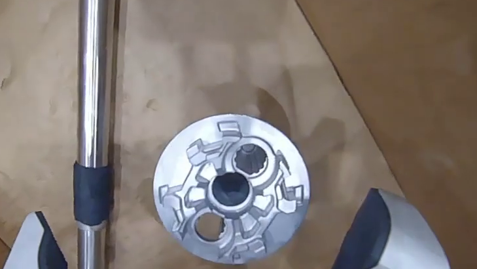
**Question:** I need the width of the round metal disc near (x=235, y=168).
**Answer:** approximately 57 millimeters

